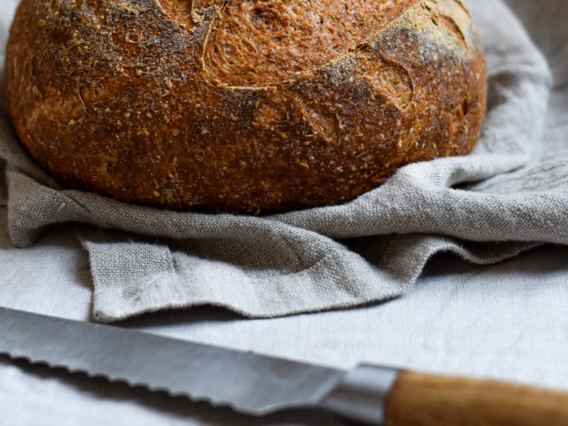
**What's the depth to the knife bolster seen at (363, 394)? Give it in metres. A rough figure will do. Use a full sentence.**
The z-distance from the camera to the knife bolster seen at (363, 394) is 0.44 m.

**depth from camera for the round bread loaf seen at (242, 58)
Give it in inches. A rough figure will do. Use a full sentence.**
Seen from the camera, the round bread loaf seen at (242, 58) lies at a depth of 20 in.

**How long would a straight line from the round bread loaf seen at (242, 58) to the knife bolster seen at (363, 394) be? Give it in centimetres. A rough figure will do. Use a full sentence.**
As the crow flies, the round bread loaf seen at (242, 58) to the knife bolster seen at (363, 394) is 13 cm.

